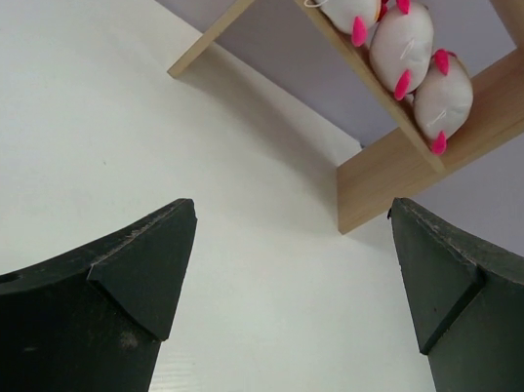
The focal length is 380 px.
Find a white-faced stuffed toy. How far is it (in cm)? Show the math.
Pixel: (443, 99)
Edges: (426, 135), (461, 65)
Apparent size = √((461 − 426)² + (135 − 65)²) = 78 px
True size ≈ 11.0 cm
Depth = focal length × true size / apparent size = 380 × 11.0 / 78 = 53.6 cm
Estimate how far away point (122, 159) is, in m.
0.388
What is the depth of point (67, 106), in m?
0.370
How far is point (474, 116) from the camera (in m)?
0.618
